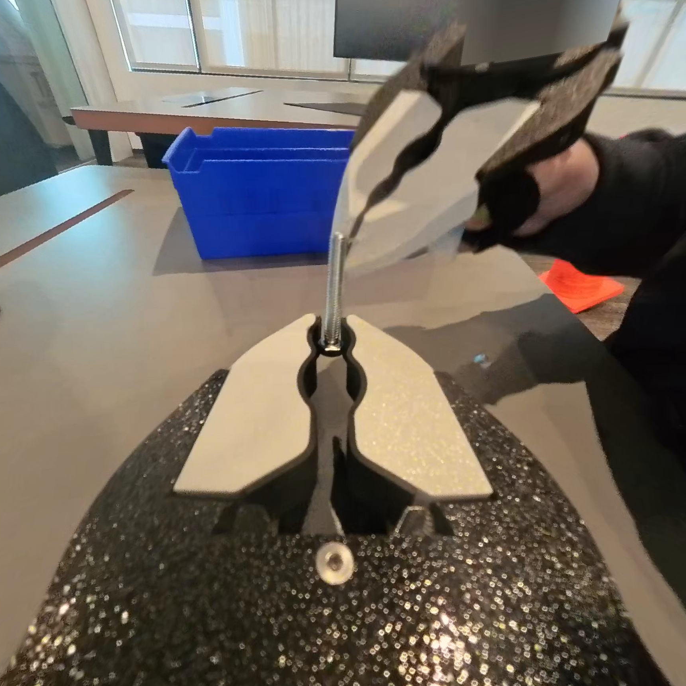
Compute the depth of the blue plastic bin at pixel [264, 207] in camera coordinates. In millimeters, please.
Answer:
329mm
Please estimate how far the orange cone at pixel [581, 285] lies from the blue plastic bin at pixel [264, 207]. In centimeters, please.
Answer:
166.2cm
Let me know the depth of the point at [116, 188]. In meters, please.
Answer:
0.541m
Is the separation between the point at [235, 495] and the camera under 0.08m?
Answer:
yes
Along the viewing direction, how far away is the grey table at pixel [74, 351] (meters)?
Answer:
0.235m
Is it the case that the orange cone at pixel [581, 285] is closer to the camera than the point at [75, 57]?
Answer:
yes
